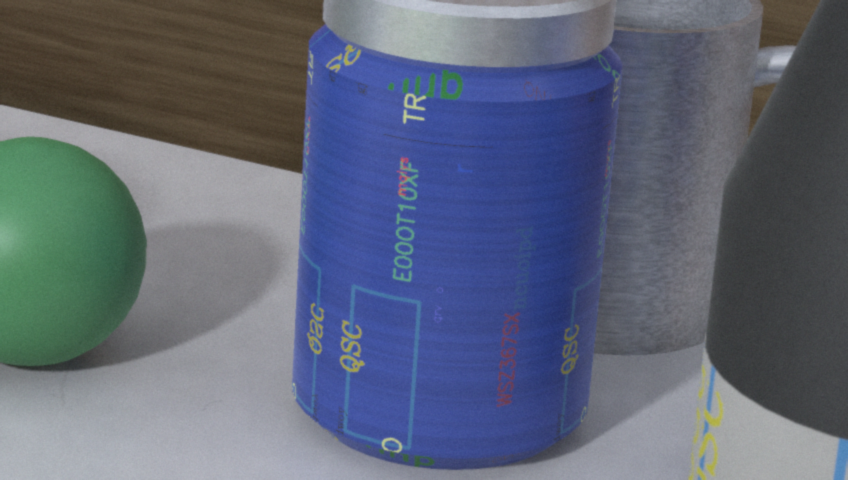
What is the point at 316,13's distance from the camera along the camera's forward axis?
3.580 feet

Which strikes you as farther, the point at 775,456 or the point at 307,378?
the point at 307,378

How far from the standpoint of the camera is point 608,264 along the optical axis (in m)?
0.605

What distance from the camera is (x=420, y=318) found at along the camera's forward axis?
526 millimetres

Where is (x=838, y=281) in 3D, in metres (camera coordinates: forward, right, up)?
(0.301, 0.053, -0.005)

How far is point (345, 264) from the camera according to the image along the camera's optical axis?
0.531 meters

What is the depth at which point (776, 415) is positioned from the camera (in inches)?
12.30

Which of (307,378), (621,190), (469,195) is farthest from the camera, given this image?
(621,190)

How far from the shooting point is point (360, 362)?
535 mm

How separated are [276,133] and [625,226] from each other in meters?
0.536

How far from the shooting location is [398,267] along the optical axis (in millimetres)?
523

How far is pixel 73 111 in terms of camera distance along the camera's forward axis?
3.839ft

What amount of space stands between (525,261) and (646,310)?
0.311 ft

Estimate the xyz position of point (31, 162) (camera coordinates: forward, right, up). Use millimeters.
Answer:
(561, -94, 19)

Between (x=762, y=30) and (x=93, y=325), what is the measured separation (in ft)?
1.637

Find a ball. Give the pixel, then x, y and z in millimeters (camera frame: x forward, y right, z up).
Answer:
(63, 251), at (554, -86, -3)

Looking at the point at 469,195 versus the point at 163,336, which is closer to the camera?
the point at 469,195

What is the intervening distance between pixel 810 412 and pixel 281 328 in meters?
0.321
